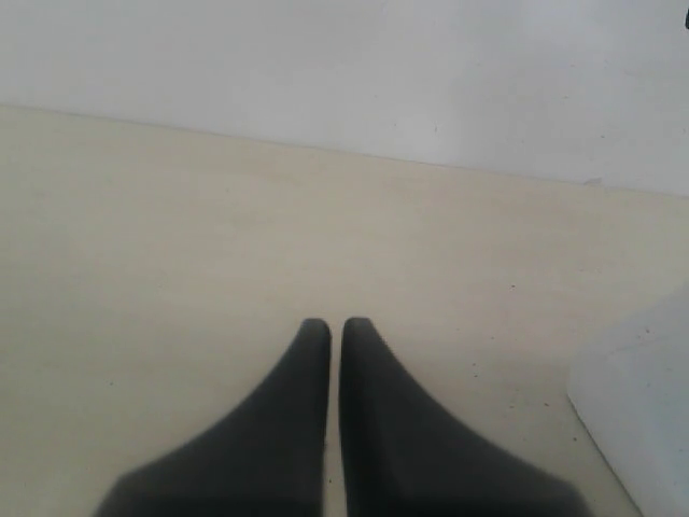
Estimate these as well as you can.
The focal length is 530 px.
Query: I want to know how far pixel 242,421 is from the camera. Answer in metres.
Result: 0.073 metres
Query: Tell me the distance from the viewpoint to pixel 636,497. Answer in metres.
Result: 0.305 metres
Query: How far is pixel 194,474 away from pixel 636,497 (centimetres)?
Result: 33.3 centimetres
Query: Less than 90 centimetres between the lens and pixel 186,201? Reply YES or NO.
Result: YES
